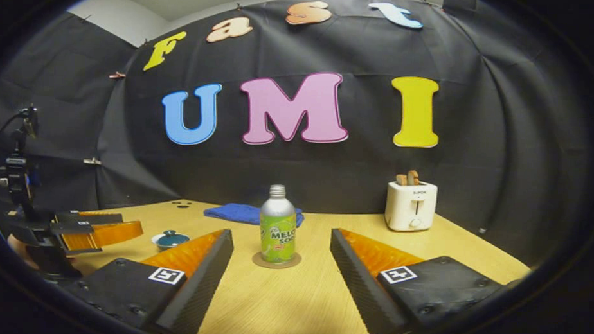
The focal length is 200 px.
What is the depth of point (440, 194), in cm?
53.8
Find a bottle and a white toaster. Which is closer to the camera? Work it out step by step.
Bottle: at (278, 214), depth: about 33.3 cm
White toaster: at (410, 198), depth: about 43.0 cm
Depths: 33.3 < 43.0
Closer to the camera: bottle
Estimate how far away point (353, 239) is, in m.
0.120
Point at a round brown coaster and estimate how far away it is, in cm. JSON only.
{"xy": [293, 263], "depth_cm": 35.8}
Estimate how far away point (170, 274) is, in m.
0.066
